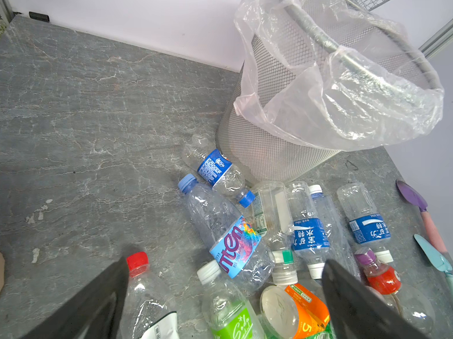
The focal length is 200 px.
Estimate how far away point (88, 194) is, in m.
0.31
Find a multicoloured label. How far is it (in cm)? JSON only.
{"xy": [232, 249], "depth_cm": 29.2}
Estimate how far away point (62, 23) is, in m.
0.49
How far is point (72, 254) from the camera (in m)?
0.27
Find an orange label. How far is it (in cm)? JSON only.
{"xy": [312, 309], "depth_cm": 28.4}
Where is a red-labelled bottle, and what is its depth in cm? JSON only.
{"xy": [382, 276], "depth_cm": 37.3}
